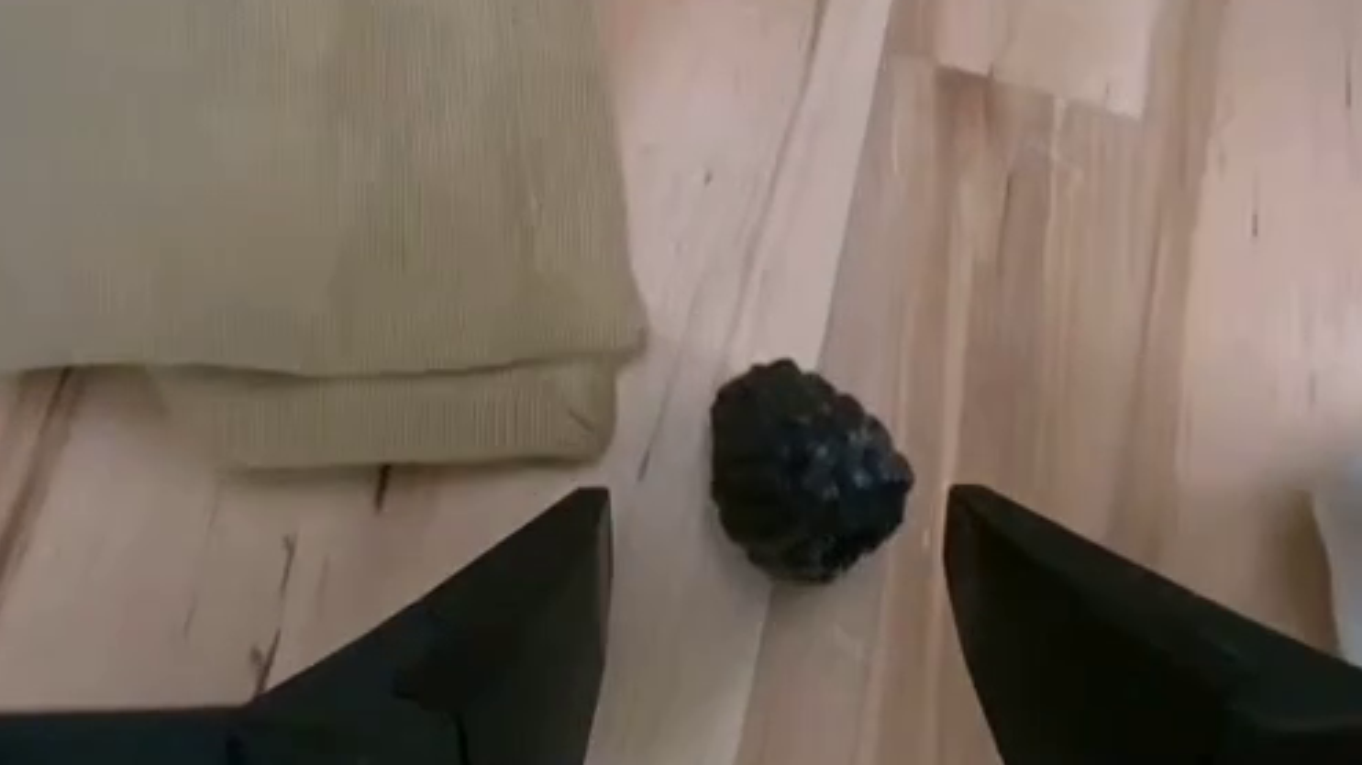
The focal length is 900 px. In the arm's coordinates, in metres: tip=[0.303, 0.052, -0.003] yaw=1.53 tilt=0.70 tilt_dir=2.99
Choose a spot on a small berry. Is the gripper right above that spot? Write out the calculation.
Small berry: at (813, 471)
Going straight down, the gripper lands at: (792, 523)
Error right in the picture ≈ 0.000 m
Error up in the picture ≈ 0.004 m
Picture right, in the arm's axes = (cos(yaw), sin(yaw)) = (cos(1.53), sin(1.53)) = (0.041, 0.999)
Picture up, in the arm's axes = (-sin(yaw), cos(yaw)) = (-0.999, 0.041)
Move = error right × picture right + error up × picture up = 0.000 × (0.041, 0.999) + 0.004 × (-0.999, 0.041) = (-0.004, 0.000) m
New position = tip + move = (0.303, 0.052) + (-0.004, 0.000) = (0.299, 0.052) m
Length of the move = √((-0.004)² + 0.000²) = 0.004 m
Lined up (within 0.02 m)? 0.004 < 0.02, so yes
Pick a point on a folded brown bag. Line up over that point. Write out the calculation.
Folded brown bag: at (224, 125)
Going straight down, the gripper lands at: (792, 523)
Error right in the picture ≈ -0.076 m
Error up in the picture ≈ 0.051 m
Picture right, in the arm's axes = (cos(yaw), sin(yaw)) = (cos(1.53), sin(1.53)) = (0.041, 0.999)
Picture up, in the arm's axes = (-sin(yaw), cos(yaw)) = (-0.999, 0.041)
Move = error right × picture right + error up × picture up = -0.076 × (0.041, 0.999) + 0.051 × (-0.999, 0.041) = (-0.054, -0.074) m
New position = tip + move = (0.303, 0.052) + (-0.054, -0.074) = (0.249, -0.022) m
Length of the move = √((-0.054)² + (-0.074)²) = 0.092 m
Lined up before the move (within 0.02 m)? 0.092 ≥ 0.02, so no
